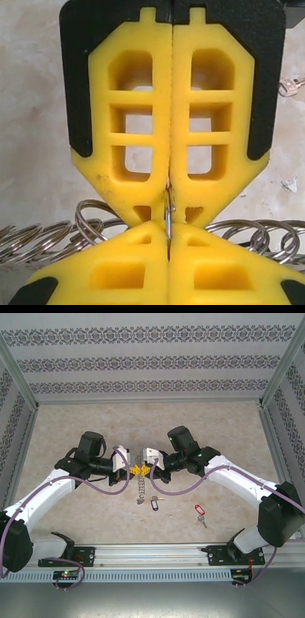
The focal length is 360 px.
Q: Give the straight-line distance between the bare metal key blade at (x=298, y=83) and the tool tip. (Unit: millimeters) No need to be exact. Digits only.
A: 330
